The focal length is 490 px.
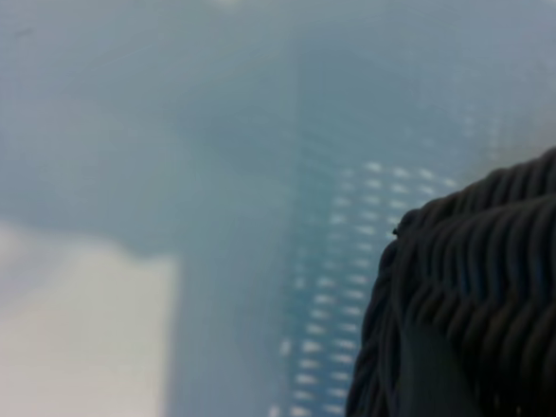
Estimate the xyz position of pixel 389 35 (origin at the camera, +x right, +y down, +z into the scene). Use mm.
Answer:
(39, -60, 169)

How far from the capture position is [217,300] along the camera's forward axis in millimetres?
155

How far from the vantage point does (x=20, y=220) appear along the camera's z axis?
0.14 m

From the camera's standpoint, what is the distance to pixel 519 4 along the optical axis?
18.4 centimetres

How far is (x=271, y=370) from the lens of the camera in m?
0.16

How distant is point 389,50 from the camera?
0.556 feet

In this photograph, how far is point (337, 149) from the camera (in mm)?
165

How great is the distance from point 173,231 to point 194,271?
0.046 feet

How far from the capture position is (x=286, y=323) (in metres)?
0.16

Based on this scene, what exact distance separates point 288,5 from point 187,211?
0.244 feet

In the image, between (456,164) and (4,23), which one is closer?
(4,23)

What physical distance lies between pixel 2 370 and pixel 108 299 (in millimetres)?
33

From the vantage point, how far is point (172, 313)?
0.497 feet

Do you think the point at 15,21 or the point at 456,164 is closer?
the point at 15,21

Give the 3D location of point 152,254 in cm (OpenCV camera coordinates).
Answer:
(-3.8, 1.4, 14.9)

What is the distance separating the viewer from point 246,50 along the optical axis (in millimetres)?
155

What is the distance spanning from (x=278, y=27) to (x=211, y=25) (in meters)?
0.02

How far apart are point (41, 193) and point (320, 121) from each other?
88 millimetres

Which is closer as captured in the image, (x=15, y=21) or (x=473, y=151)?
(x=15, y=21)

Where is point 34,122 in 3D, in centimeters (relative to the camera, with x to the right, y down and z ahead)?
(-6.8, -2.4, 13.9)

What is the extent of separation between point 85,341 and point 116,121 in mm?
64
